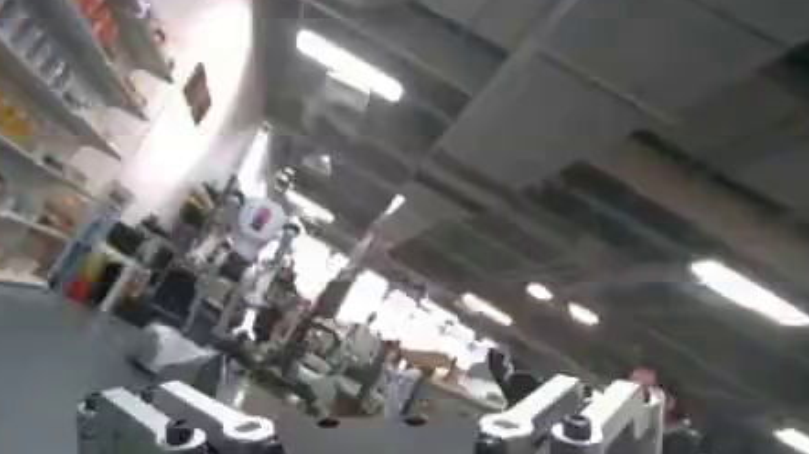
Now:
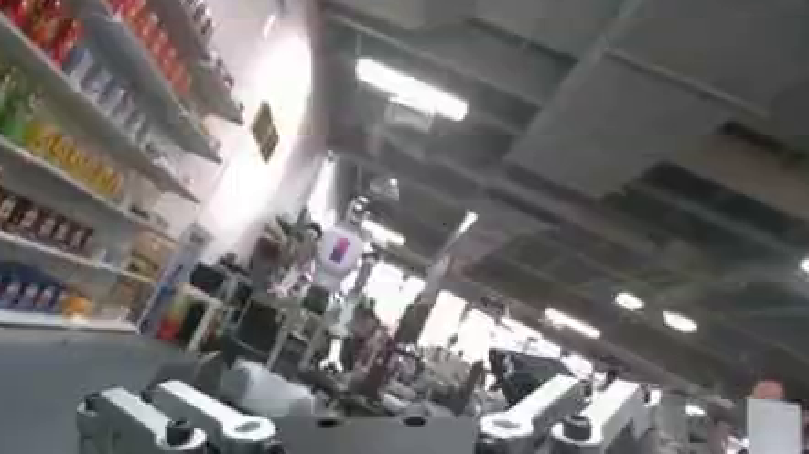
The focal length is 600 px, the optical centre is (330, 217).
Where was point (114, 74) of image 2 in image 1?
[31, 12]
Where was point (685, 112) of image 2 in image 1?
[603, 115]
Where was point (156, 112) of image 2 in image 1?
[77, 59]
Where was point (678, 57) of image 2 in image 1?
[601, 61]
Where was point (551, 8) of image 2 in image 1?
[490, 0]
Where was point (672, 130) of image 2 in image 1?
[590, 132]
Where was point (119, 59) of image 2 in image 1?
out of view
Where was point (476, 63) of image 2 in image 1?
[415, 47]
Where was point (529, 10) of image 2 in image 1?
out of view
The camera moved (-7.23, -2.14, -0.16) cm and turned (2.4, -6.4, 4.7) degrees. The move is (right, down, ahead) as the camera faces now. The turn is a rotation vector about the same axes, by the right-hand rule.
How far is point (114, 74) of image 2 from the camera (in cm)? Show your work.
Match in image 1: (31, 12)
Lens distortion: small
Corrected for the turn = (31, 12) rotated by (-2.4, 6.4, -4.7) degrees = (100, 70)
Disparity in x = 100 - 114 = -14 px
Pixels from centre = 100 - 330 = -230 px
Depth = (focal length * move right - pixels from centre * move ahead) / disparity = (600 * (-7.23) - (-230) * (-0.16)) / (-14) = (-4338 - 36.8) / (-14) = -4374.8 / (-14) = 312.5 cm
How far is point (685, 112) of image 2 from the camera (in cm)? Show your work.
Match in image 1: (603, 115)
Lens distortion: small
Corrected for the turn = (603, 115) rotated by (-2.4, 6.4, -4.7) degrees = (677, 110)
Disparity in x = 677 - 685 = -8 px, too small to triangulate
Depth: about 480.0 cm
